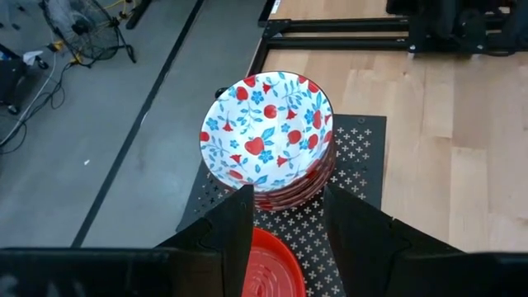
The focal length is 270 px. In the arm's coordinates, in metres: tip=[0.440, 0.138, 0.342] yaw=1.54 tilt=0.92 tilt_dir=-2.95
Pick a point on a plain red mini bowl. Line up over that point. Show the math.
Plain red mini bowl: at (274, 280)
Where the gripper would land: (328, 264)
Offset right in the image ≈ -0.051 m
Offset up in the image ≈ -0.016 m
Image right, in the arm's axes = (cos(yaw), sin(yaw)) = (cos(1.54), sin(1.54)) = (0.031, 1.000)
Image up, in the arm's axes = (-sin(yaw), cos(yaw)) = (-1.000, 0.031)
Move = offset right · image right + offset up · image up = -0.051 · (0.031, 1.000) + (-0.016) · (-1.000, 0.031) = (0.014, -0.051) m
Target = tip + move = (0.440, 0.138) + (0.014, -0.051) = (0.454, 0.087) m
Length of the move = √(0.014² + (-0.051)²) = 0.053 m
Lined up to begin with (within 0.02 m)? 0.053 ≥ 0.02, so no
